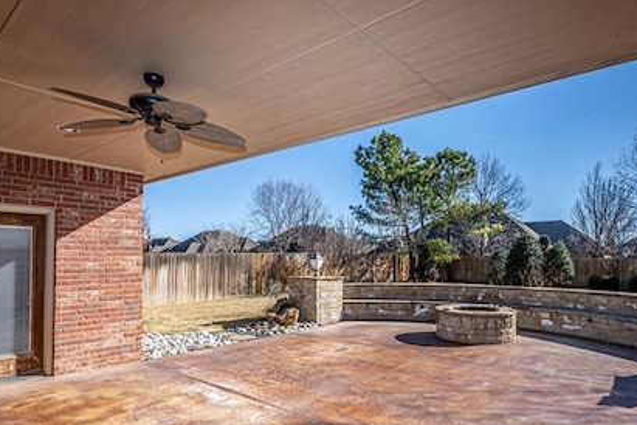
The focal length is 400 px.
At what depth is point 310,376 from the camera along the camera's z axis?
14.7ft

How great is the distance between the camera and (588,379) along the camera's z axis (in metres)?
3.95

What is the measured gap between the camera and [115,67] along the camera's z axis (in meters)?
2.82

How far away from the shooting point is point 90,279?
207 inches

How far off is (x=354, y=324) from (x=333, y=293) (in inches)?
30.3

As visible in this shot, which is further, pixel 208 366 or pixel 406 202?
pixel 406 202

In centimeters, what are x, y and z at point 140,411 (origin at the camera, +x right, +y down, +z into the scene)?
(-156, 178, 359)

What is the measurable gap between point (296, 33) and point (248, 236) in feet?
74.3

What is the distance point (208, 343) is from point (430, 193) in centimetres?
970

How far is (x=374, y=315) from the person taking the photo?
8420 mm

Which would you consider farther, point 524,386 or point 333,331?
point 333,331

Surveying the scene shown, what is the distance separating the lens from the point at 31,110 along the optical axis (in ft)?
12.0

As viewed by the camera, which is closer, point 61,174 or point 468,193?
point 61,174

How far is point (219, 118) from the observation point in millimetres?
3744

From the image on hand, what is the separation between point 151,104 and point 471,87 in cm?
224

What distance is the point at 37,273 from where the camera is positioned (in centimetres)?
507

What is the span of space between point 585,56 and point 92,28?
280cm

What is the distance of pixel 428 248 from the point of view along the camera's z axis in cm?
1282

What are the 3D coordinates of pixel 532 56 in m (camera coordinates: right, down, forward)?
(1.32, -0.94, 2.44)

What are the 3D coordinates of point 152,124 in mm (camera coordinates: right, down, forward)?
(-1163, -604, 3115)

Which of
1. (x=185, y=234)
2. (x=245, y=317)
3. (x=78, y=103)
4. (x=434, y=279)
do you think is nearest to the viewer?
(x=78, y=103)

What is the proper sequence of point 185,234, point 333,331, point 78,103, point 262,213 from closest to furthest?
point 78,103
point 333,331
point 262,213
point 185,234

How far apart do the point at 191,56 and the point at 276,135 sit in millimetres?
1600
